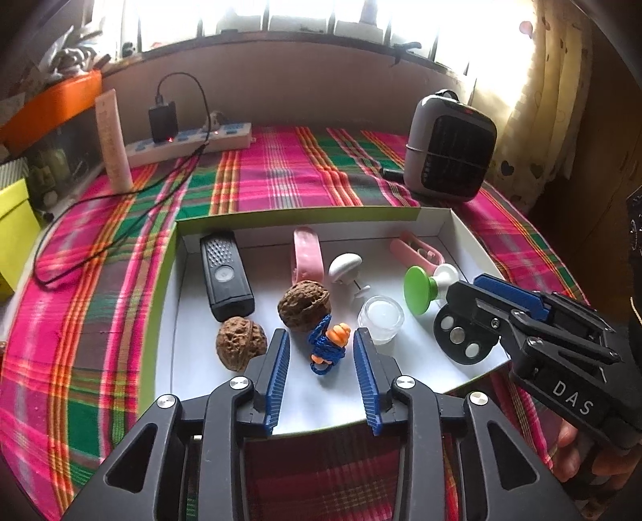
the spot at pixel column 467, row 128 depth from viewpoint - 210 millimeters.
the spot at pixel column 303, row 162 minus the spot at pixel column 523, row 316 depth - 228 millimeters.
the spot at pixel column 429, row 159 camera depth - 243 millimeters.
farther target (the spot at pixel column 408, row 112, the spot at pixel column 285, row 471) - The spot at pixel column 408, row 112.
